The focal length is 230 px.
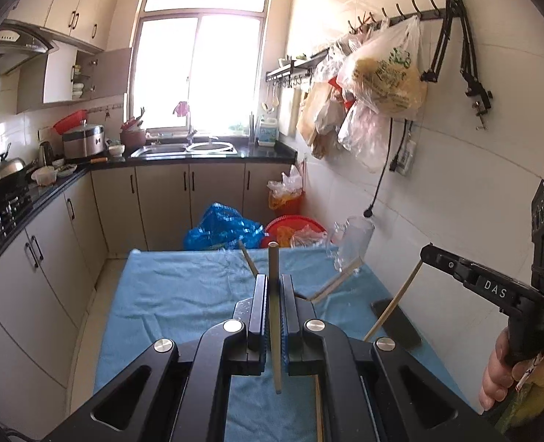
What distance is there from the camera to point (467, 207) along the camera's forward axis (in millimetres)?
418

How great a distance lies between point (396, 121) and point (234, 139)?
57.29 inches

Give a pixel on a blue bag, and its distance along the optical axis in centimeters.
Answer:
(221, 231), 95.8 centimeters

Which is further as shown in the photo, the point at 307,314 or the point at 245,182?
the point at 245,182

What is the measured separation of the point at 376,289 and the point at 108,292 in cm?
154.9

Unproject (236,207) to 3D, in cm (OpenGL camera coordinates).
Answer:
(-25.0, 9.1, -155.5)

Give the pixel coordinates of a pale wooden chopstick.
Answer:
[275,349]

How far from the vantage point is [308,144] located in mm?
1067

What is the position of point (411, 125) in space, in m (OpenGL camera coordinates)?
(0.442, 0.305, -0.567)

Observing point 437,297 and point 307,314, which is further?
point 437,297

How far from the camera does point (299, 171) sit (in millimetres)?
1444

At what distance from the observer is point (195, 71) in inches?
60.63

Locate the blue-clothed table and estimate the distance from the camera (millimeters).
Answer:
(173,301), 448 millimeters

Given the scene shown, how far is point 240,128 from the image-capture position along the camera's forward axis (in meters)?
1.840

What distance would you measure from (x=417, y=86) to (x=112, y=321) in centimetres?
95.2

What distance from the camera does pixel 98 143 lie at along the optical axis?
44.41 inches

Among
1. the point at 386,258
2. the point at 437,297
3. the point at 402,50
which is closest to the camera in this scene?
the point at 402,50

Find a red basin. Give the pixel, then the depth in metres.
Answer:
(294,224), 1.094 metres

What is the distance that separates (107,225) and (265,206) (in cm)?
120.2

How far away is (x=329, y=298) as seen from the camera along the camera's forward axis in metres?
0.520

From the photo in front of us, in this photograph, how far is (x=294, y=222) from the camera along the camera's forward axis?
42.95 inches
